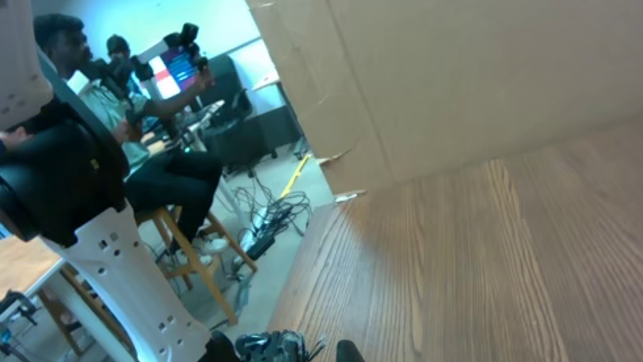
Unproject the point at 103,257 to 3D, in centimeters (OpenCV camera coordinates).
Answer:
(-18.2, 6.4, 35.2)

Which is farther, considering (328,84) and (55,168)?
(328,84)

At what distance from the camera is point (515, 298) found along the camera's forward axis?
54.1cm

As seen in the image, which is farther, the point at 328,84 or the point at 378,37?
the point at 328,84

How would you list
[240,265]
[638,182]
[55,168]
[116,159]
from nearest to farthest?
[55,168] → [116,159] → [638,182] → [240,265]

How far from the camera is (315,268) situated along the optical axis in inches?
31.06

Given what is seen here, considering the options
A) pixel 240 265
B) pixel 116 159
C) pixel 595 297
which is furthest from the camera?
pixel 240 265

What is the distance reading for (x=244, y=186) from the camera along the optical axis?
3.758m

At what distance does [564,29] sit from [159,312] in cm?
78.1

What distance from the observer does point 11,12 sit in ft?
0.773

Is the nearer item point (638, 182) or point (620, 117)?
point (638, 182)

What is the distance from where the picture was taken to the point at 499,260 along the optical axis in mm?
613

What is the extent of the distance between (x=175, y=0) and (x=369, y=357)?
3.719 metres

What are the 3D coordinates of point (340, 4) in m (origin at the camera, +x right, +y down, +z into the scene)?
(0.036, -0.329, 0.809)

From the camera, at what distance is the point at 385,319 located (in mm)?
603

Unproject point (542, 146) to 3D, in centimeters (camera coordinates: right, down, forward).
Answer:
(44.3, -6.9, 84.7)

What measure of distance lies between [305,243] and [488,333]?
45.4 cm

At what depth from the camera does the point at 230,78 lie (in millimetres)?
3874

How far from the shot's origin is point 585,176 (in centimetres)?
70.6

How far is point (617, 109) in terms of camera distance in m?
0.787

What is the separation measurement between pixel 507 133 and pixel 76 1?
4015 millimetres

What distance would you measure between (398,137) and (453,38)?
219 mm

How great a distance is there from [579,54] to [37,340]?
3.242 metres
